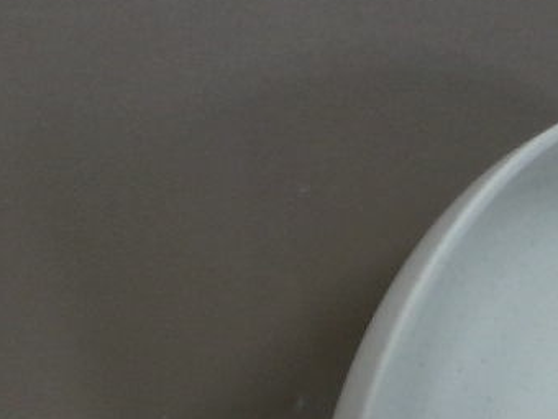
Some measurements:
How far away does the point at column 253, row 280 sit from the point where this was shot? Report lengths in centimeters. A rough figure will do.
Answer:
~18 cm
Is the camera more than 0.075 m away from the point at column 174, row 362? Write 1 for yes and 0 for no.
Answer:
1
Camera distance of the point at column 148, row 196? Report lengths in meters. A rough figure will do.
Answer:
~0.17 m
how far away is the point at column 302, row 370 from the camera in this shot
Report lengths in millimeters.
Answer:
~191 mm
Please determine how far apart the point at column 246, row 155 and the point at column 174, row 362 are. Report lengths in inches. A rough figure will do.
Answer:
~2 in
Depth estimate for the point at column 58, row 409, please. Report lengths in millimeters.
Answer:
~167 mm
